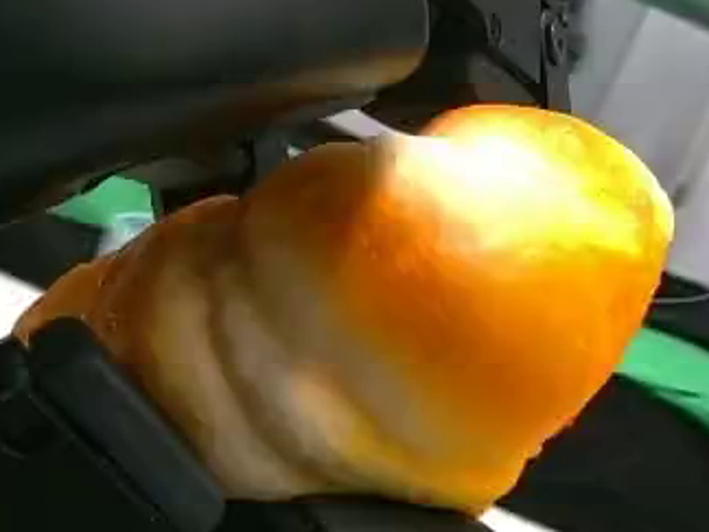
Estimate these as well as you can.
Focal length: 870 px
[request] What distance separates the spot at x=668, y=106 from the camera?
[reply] Its depth is about 1533 mm.
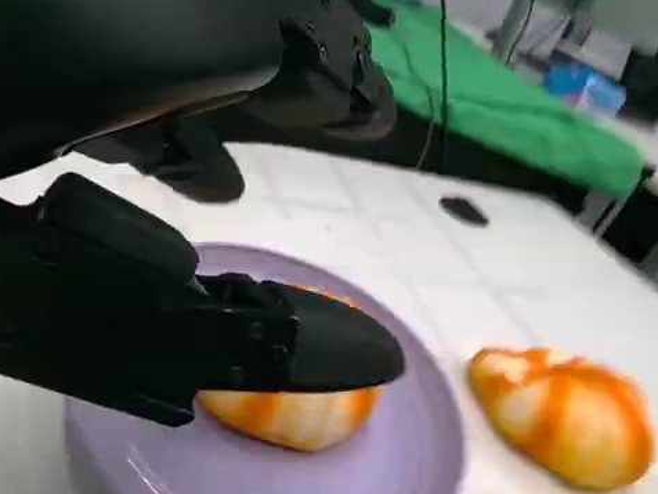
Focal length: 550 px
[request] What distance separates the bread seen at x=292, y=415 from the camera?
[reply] Its depth is about 247 mm.
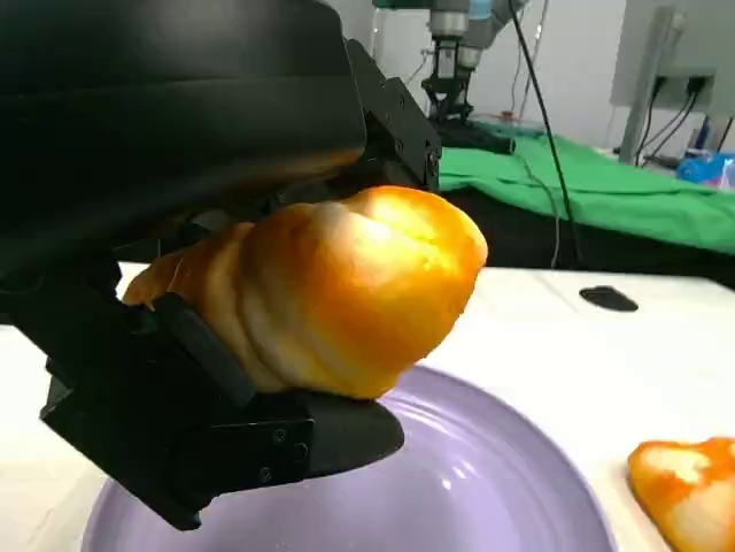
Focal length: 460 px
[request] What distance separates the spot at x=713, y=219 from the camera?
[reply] Its depth is about 515 mm.
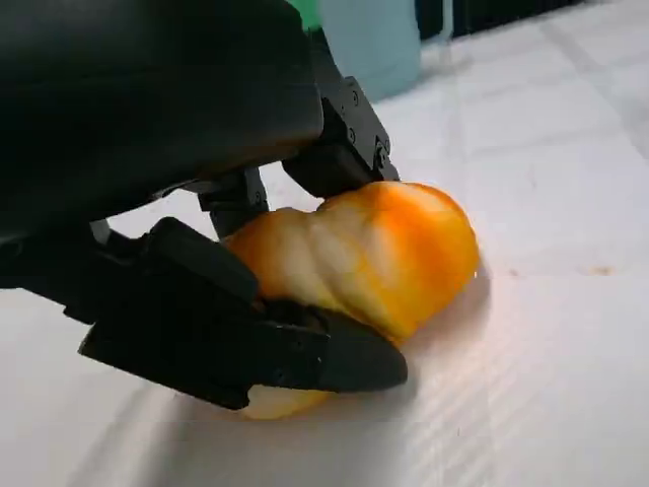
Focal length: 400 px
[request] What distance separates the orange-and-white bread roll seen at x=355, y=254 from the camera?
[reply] Its depth is about 115 mm.
